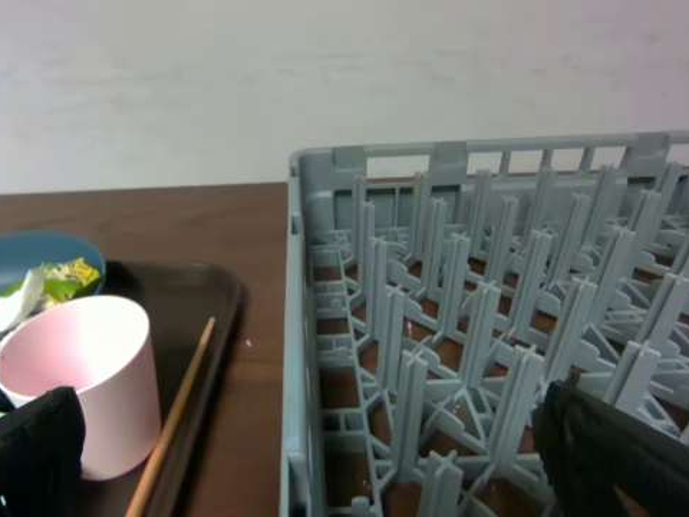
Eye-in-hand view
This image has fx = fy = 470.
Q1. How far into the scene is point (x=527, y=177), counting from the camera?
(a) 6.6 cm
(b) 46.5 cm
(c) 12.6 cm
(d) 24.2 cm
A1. b

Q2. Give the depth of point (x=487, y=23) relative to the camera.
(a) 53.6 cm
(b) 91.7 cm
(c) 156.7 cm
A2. a

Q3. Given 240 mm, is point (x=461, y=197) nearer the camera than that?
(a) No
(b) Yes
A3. a

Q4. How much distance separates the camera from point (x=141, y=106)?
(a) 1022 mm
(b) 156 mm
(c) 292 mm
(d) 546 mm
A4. d

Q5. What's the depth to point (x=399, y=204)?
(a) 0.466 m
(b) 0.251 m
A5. a

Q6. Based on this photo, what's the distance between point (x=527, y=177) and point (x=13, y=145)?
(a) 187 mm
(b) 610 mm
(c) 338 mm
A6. b

